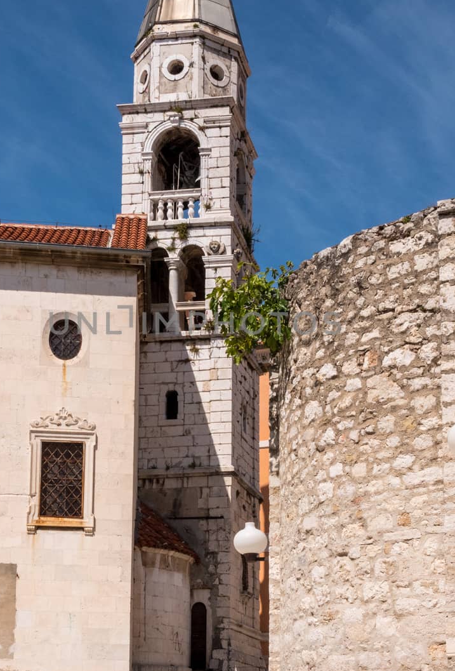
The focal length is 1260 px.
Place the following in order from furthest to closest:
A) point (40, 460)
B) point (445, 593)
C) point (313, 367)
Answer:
point (40, 460) > point (313, 367) > point (445, 593)

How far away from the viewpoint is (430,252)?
30.7ft

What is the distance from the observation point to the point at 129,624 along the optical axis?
2234cm

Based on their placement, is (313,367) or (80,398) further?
(80,398)

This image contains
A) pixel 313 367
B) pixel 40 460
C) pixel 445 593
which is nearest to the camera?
pixel 445 593

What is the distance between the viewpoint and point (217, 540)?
101 ft

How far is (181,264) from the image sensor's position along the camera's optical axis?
33.6 metres

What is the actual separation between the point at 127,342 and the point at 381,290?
1444cm

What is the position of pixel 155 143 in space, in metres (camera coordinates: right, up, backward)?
(-2.03, 5.39, -35.21)

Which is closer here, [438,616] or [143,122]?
[438,616]

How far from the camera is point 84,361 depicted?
2344 cm

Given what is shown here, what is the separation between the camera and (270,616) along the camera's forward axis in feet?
35.0

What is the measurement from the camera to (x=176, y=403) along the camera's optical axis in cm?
3269

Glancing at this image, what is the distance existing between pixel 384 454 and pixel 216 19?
29.4 metres

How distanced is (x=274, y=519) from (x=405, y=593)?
7.58 feet

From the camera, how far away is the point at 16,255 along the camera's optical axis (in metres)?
23.7

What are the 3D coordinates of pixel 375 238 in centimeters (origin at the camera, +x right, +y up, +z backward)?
(115, 75, -977)

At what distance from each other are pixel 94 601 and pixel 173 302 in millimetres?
12456

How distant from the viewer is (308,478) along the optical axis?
1021cm

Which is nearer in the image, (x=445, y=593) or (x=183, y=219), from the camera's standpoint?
(x=445, y=593)

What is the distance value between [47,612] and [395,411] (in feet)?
46.4

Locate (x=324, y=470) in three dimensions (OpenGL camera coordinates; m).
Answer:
(0.76, -1.06, -9.94)

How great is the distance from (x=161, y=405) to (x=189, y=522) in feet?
10.5
